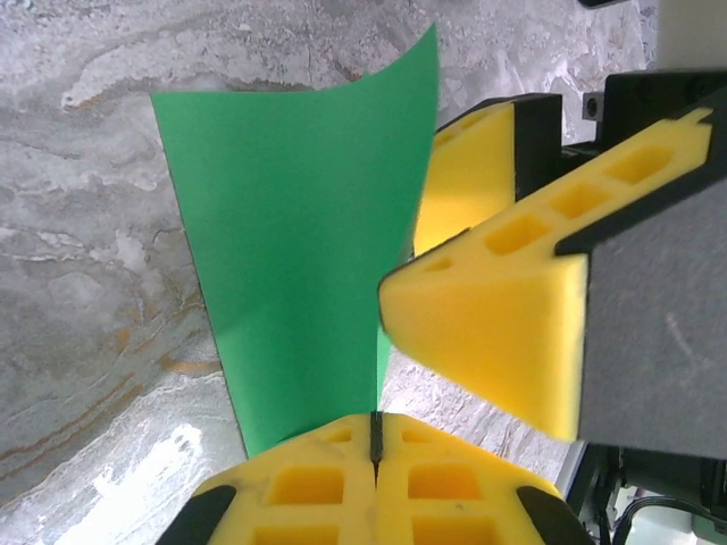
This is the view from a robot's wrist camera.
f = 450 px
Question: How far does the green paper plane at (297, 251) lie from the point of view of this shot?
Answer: 0.130 metres

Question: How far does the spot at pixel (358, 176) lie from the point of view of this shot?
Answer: 0.138 metres

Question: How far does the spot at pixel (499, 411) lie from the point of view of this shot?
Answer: 0.232 metres

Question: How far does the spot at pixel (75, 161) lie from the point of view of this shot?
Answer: 0.093 metres

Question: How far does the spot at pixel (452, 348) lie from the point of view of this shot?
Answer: 0.082 metres

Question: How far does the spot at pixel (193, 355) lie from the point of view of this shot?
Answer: 0.113 metres

